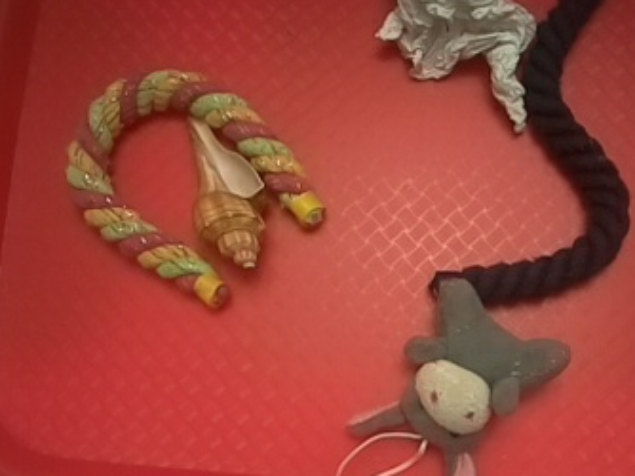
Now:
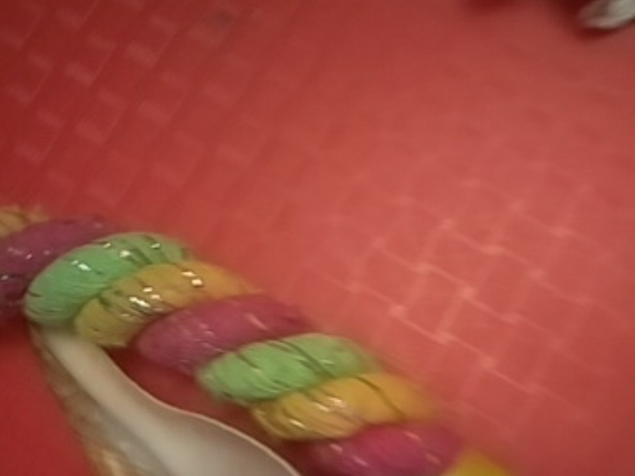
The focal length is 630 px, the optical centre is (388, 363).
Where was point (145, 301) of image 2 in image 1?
[230, 115]
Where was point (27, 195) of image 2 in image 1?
[202, 71]
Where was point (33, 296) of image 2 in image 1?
[196, 103]
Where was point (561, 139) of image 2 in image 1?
[387, 112]
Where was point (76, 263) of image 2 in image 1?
[213, 97]
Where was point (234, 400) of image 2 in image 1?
[247, 153]
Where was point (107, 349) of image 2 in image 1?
[212, 128]
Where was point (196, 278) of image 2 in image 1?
[248, 114]
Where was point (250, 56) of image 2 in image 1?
[293, 50]
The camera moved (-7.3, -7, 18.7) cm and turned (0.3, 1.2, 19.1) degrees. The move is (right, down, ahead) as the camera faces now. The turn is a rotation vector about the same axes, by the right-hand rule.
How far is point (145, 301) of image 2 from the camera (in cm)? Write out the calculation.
Match in image 1: (230, 115)
Lens distortion: small
With the camera's turn undone = (230, 115) rotated by (-0.3, -1.2, -19.1) degrees = (144, 185)
Shift in y = 185 − 301 = -116 px
Pixels from centre = 185 − 363 = -178 px
Depth = (focal length × move down − pixels from centre × move ahead) ÷ shift = (630 × (-7) − (-178) × 18.7) ÷ (-116) = (-4410 − (-3328.6)) ÷ (-116) = -1081.4 ÷ (-116) = 9.3 cm
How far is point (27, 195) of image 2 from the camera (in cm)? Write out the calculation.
Match in image 1: (202, 71)
Lens distortion: too large to triangulate
Depth by eye ≈ 10.7 cm
